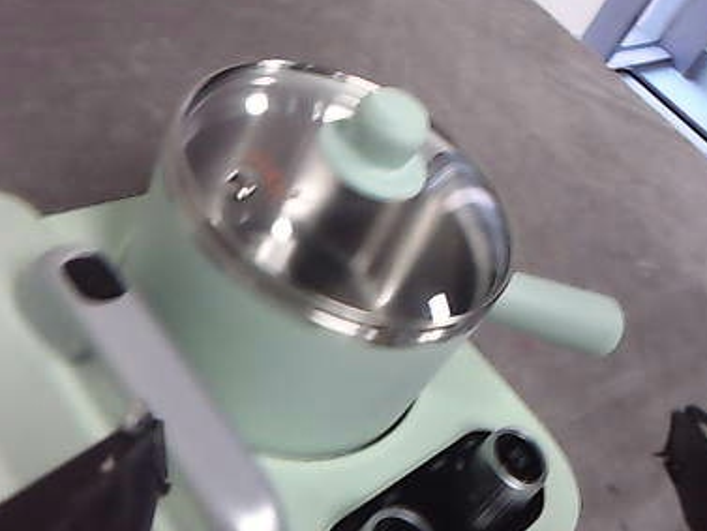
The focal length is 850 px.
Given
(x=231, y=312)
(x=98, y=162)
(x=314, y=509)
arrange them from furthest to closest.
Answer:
1. (x=98, y=162)
2. (x=314, y=509)
3. (x=231, y=312)

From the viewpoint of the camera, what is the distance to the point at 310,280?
1.027ft

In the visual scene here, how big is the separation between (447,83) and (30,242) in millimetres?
510

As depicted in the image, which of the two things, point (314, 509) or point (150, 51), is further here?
point (150, 51)

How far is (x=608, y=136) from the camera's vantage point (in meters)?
0.852

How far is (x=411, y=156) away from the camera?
348mm

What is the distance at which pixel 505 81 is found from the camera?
839 millimetres

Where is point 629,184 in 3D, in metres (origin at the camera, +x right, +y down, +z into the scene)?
(0.265, -0.077, 0.800)

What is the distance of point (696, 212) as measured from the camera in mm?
817

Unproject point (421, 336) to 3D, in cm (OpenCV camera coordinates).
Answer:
(2.6, 2.7, 32.6)

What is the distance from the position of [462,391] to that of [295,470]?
11.0cm

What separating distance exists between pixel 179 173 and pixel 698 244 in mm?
591

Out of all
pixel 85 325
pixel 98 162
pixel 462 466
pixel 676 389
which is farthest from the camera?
pixel 676 389

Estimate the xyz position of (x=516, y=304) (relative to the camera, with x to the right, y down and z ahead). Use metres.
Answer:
(0.079, 0.019, 0.406)

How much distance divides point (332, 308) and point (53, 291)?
9.4cm

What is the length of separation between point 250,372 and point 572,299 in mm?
173

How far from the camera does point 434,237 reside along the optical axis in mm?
356

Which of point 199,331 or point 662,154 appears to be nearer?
point 199,331

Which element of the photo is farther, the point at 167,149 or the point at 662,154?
the point at 662,154

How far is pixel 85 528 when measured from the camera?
0.334 ft

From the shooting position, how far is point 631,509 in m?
0.512

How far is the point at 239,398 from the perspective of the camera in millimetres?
348

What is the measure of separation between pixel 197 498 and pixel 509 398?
0.736ft
